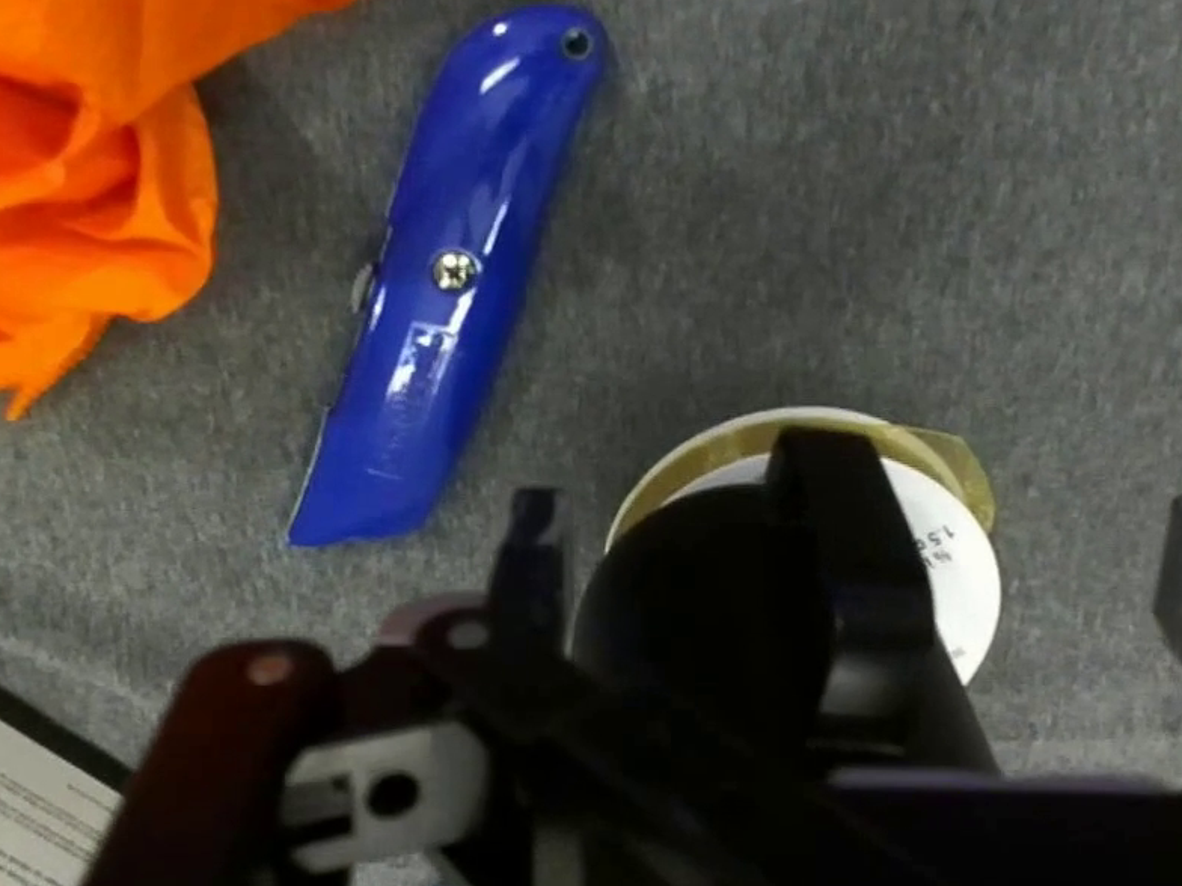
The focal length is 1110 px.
Query: Determine the physical width of the blue utility knife. Report lengths in cm.
Result: 3.2
Query: What's the z-distance of the spool from the camera? Report lengths in cm.
Result: 27.3
Query: how far apart the blue utility knife seen at column 520, row 71 and the spool seen at column 935, row 473
Report lengths in cm.
Result: 13.7
